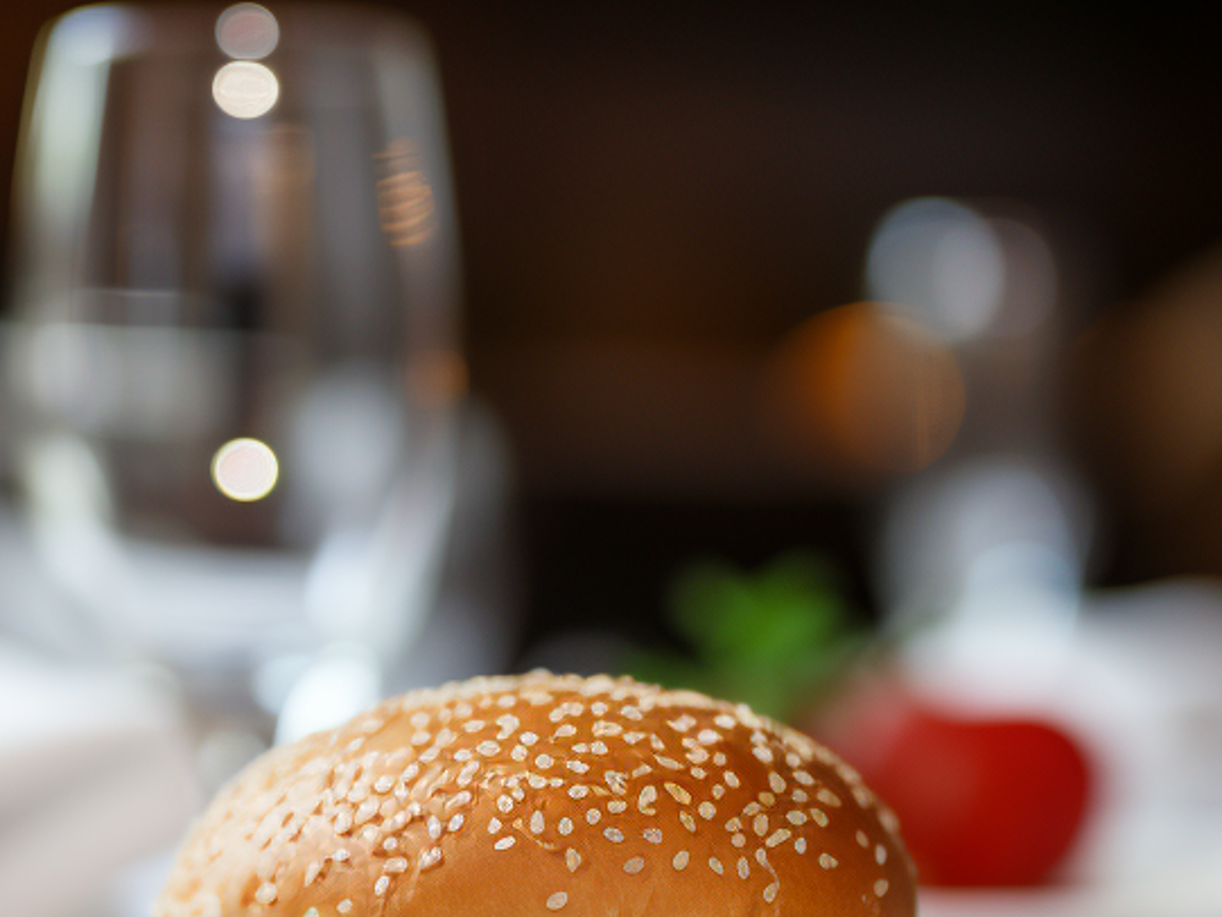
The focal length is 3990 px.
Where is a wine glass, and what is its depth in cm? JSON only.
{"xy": [238, 344], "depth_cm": 74.0}
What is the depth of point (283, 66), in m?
0.740
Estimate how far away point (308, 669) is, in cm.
73.8
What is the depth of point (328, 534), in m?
0.740
